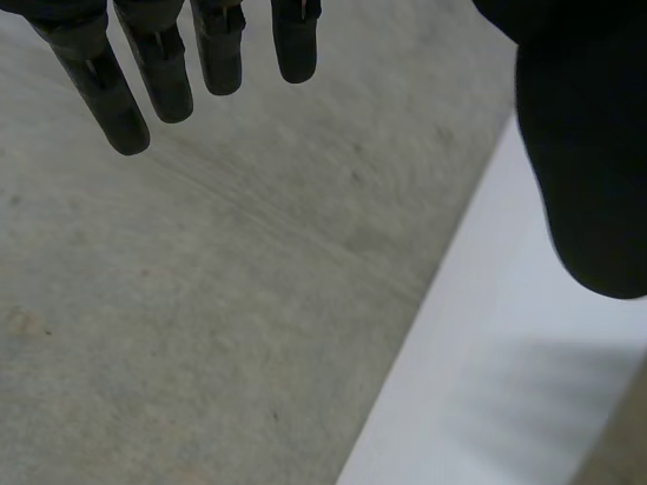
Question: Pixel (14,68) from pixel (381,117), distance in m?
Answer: About 0.456 m.

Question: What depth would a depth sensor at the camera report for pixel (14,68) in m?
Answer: Approximately 0.543 m.

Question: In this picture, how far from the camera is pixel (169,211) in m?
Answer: The depth is 0.551 m.

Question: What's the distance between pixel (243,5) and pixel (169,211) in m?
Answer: It's about 0.293 m.

